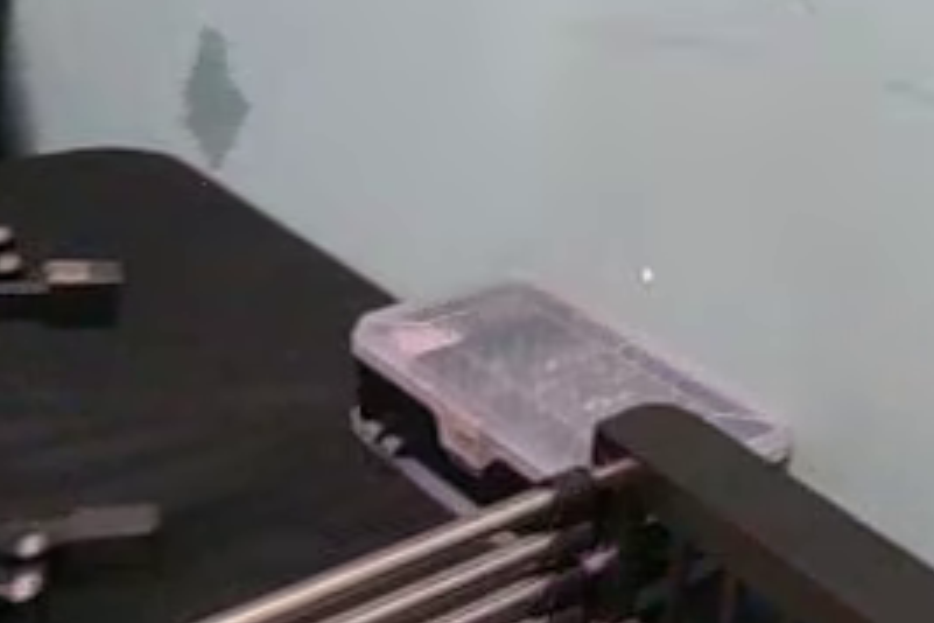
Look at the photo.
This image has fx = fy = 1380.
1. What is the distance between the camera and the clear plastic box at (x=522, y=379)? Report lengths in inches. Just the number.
20.1
